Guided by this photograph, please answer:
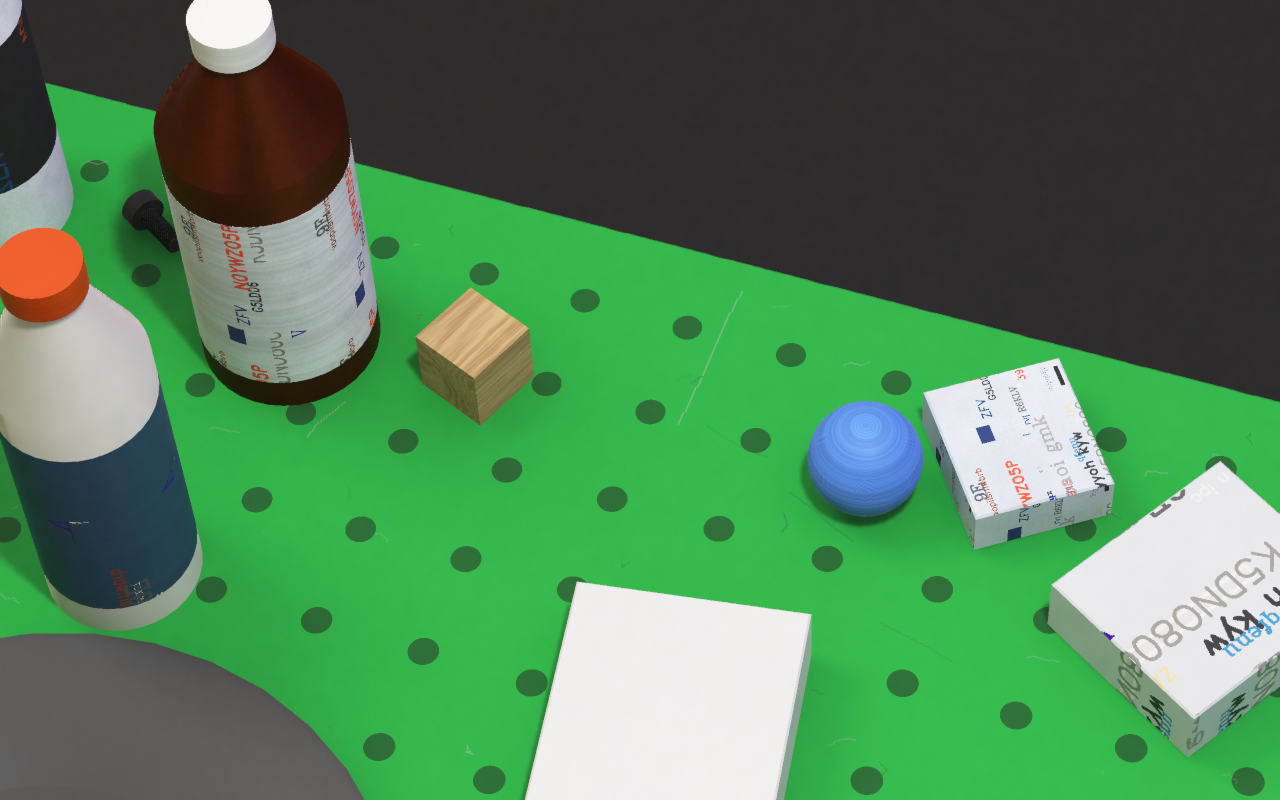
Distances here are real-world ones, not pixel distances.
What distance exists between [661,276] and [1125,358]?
799 millimetres

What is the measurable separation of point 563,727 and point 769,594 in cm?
10.7

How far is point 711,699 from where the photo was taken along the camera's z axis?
1246 mm

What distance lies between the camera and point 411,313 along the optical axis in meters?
1.388

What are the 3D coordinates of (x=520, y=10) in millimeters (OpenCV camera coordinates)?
(-78, -256, 2325)

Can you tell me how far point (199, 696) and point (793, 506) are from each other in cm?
23.2

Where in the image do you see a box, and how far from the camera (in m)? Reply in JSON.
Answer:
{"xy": [1183, 609], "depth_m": 1.261}

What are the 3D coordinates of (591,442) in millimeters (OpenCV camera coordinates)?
(-18, 16, 1348)

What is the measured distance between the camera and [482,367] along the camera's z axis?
1333mm

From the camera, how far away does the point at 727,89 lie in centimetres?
227.8

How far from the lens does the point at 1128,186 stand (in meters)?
2.218

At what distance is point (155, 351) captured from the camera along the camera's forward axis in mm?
1382

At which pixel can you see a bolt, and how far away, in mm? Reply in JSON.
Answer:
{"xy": [150, 218], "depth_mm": 1407}

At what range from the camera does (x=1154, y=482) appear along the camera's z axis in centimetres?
132.7

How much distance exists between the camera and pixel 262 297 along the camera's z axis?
1.308 meters

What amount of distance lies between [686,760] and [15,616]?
26.4cm

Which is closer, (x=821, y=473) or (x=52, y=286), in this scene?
(x=52, y=286)

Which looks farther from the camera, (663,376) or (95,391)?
(663,376)

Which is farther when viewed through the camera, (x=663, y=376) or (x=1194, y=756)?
(x=663, y=376)
